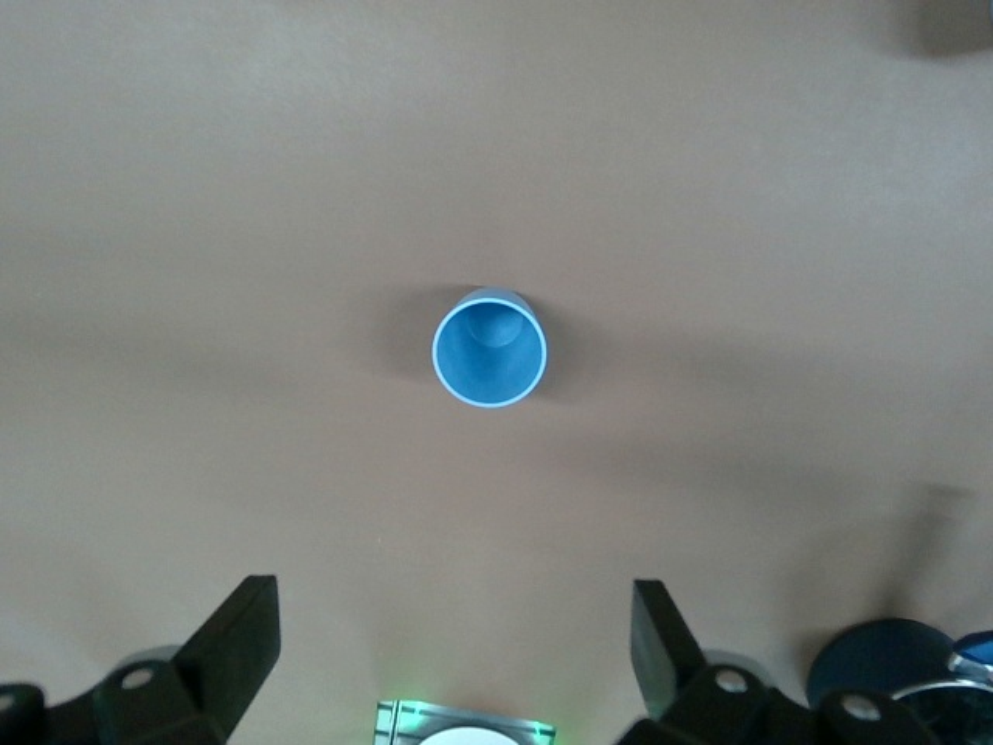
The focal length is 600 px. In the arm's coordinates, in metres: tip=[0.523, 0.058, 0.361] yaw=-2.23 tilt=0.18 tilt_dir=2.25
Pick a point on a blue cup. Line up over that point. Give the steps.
Blue cup: at (487, 349)
Where the gripper would land: (500, 323)
Error right in the image ≈ -0.011 m
Error up in the image ≈ -0.022 m
Image right, in the arm's axes = (cos(yaw), sin(yaw)) = (cos(-2.23), sin(-2.23)) = (-0.612, -0.790)
Image up, in the arm's axes = (-sin(yaw), cos(yaw)) = (0.790, -0.612)
Move = error right × image right + error up × image up = -0.011 × (-0.612, -0.790) + (-0.022) × (0.790, -0.612) = (-0.011, 0.022) m
New position = tip + move = (0.523, 0.058) + (-0.011, 0.022) = (0.512, 0.080) m
Length of the move = √((-0.011)² + 0.022²) = 0.025 m
Lined up to begin with (within 0.02 m)? 0.025 ≥ 0.02, so no
